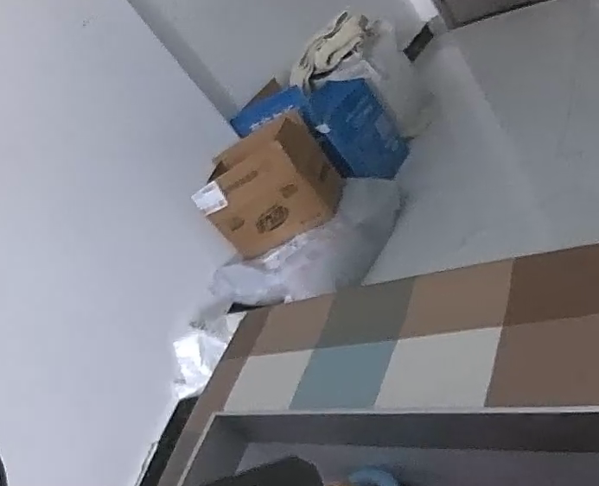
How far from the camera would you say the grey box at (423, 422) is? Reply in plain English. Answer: I'd estimate 0.5 ft.
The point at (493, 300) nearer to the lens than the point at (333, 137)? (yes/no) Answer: Yes
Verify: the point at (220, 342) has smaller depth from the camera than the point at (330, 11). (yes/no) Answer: Yes
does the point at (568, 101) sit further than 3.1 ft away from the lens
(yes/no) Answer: Yes
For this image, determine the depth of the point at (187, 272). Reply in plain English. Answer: Its depth is about 4.1 ft.
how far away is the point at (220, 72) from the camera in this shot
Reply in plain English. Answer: It's roughly 4.8 ft from the lens.
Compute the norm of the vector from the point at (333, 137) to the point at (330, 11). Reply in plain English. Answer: I get 2.7 ft.
